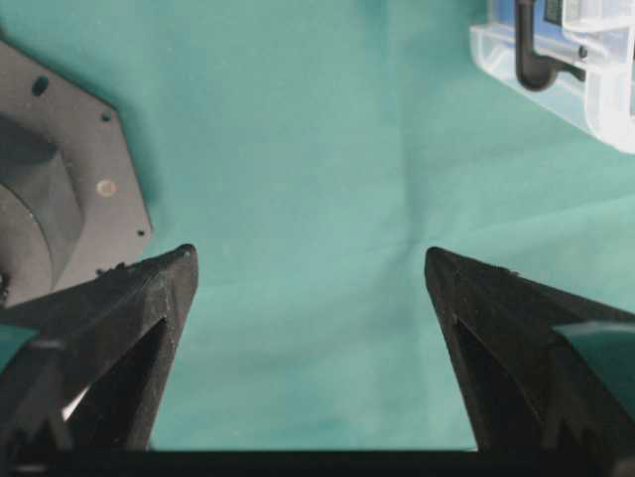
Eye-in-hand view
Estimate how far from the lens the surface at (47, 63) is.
384 millimetres
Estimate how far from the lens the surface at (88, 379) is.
103 millimetres
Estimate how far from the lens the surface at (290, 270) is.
476 millimetres
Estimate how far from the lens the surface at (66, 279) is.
431 millimetres
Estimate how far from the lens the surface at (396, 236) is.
478 millimetres
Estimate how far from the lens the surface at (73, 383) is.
98 millimetres
